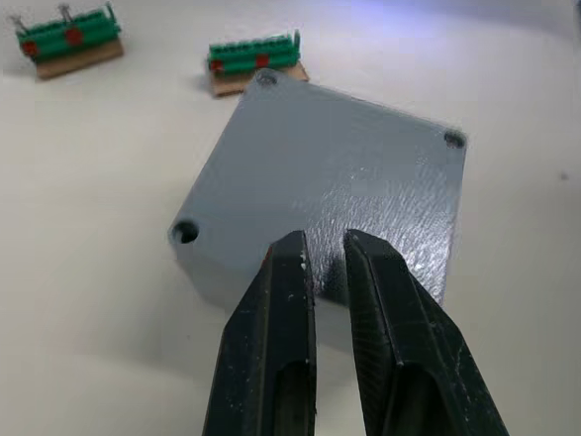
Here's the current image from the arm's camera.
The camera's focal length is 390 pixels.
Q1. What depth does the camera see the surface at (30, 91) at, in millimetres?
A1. 211

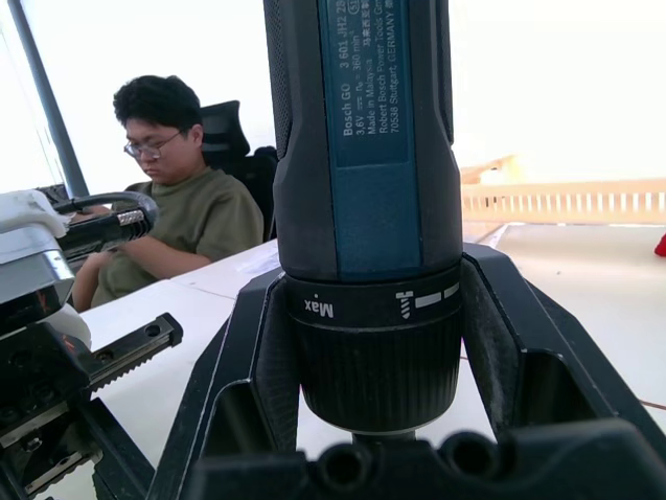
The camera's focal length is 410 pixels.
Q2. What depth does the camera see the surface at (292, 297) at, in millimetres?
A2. 82

